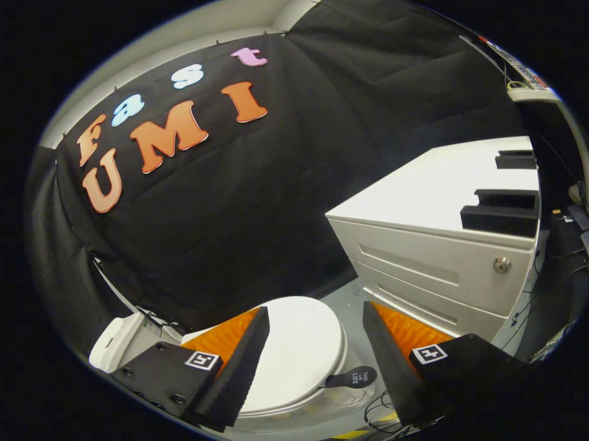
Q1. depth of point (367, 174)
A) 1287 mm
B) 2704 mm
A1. A) 1287 mm

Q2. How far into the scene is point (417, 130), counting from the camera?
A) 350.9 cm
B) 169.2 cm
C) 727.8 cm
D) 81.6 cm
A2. D) 81.6 cm

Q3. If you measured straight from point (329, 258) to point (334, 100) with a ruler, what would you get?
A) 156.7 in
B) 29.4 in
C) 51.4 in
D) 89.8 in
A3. C) 51.4 in

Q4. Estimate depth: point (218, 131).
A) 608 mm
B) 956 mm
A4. B) 956 mm

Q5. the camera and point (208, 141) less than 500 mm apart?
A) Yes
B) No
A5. B) No

